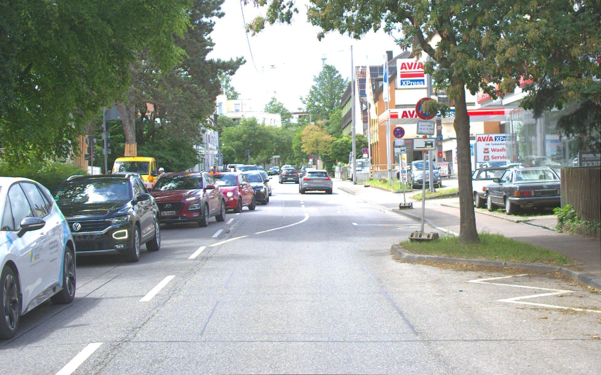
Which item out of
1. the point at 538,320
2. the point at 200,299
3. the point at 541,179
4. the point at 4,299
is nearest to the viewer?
the point at 4,299

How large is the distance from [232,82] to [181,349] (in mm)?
42434

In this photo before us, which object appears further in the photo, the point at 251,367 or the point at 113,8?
the point at 113,8

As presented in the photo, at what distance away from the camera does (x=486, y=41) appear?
54.1 ft

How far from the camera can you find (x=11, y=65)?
1105 inches

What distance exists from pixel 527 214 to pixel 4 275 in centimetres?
2166

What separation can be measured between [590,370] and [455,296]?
445 centimetres

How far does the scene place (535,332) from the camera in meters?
9.96

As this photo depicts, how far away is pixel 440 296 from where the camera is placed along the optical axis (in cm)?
1262

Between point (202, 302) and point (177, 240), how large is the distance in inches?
455

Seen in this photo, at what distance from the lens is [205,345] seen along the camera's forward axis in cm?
897

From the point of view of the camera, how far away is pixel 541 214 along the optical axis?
29.1 metres

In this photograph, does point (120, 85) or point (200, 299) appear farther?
point (120, 85)

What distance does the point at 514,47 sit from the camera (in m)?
15.5

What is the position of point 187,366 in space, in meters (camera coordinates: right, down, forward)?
(-0.83, 1.37, 8.08)

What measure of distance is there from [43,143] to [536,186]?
19.3 meters

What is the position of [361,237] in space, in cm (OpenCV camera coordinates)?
(140, 118, 2392)

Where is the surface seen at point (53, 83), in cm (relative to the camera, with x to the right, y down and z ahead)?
(-768, -314, 3362)

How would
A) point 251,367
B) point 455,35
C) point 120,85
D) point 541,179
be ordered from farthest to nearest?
1. point 120,85
2. point 541,179
3. point 455,35
4. point 251,367

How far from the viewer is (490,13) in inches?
684

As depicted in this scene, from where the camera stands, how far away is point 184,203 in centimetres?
2931

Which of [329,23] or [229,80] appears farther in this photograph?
[229,80]

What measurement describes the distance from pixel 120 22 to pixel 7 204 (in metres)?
24.4
